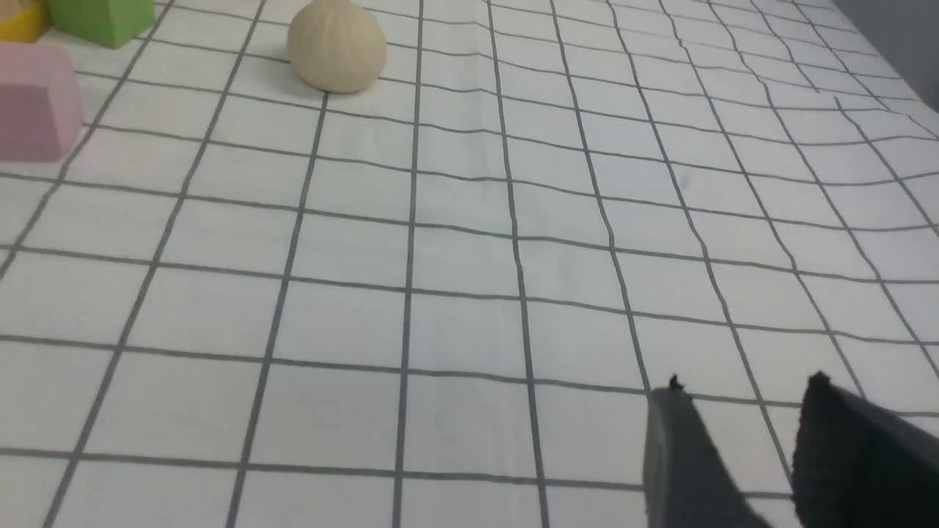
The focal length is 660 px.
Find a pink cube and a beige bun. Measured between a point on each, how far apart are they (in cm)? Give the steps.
Pink cube: at (40, 97), depth ≈ 26.1 cm
Beige bun: at (337, 45), depth ≈ 33.8 cm
Difference in the image plane ≈ 11.0 cm
Depth difference = 33.8 - 26.1 = 7.7 cm
Straight-line distance = √(difference in the image plane² + depth difference²) = √(11.0² + 7.7²) = 13.4 cm
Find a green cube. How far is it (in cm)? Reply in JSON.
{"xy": [108, 26], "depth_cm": 33.9}
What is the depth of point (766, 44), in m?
0.515
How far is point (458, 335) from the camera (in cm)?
26.2
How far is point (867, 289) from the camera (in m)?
0.331
